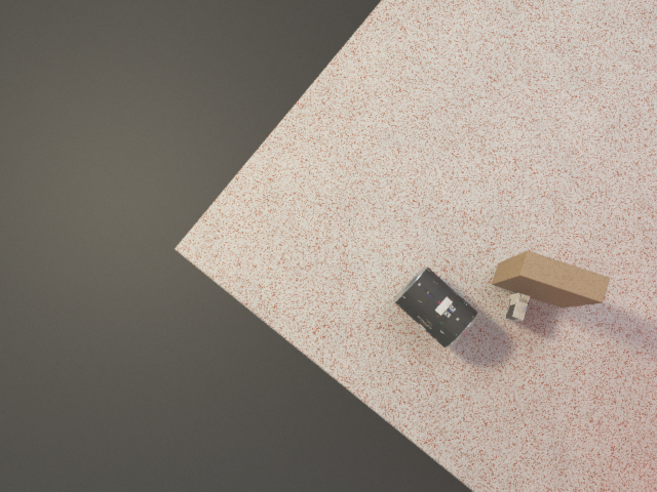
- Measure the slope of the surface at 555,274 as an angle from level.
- 0 degrees
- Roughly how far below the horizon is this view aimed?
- 83 degrees
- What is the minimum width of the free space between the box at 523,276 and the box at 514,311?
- 0.5 cm
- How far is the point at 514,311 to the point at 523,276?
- 13.1 cm
